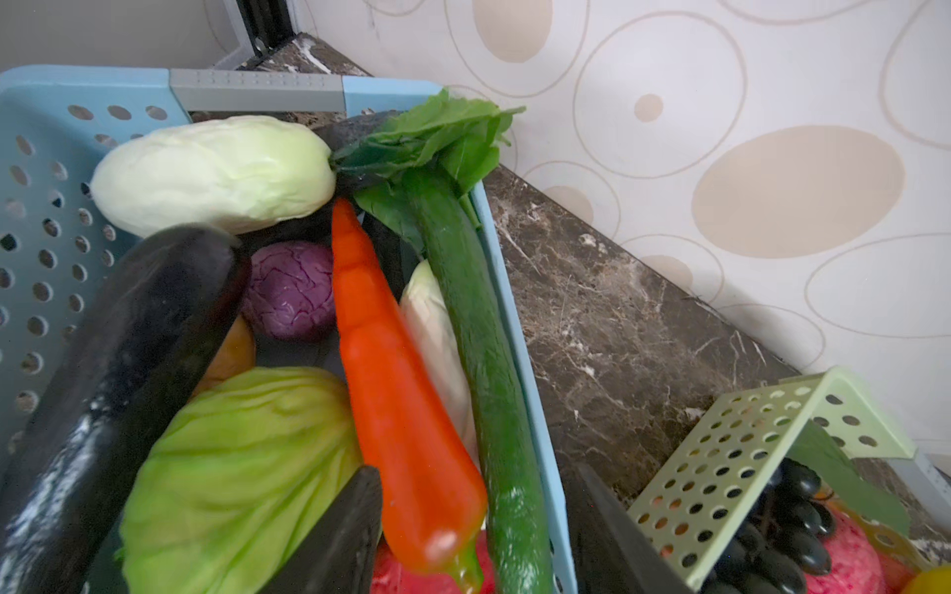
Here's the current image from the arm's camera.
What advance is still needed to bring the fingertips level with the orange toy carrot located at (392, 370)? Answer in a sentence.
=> In the pointing direction, the distance still to close between the jaws and the orange toy carrot located at (392, 370) is 5.1 cm.
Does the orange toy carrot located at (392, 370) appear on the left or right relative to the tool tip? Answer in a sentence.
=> For alignment with the orange toy carrot located at (392, 370), the direction of travel is left.
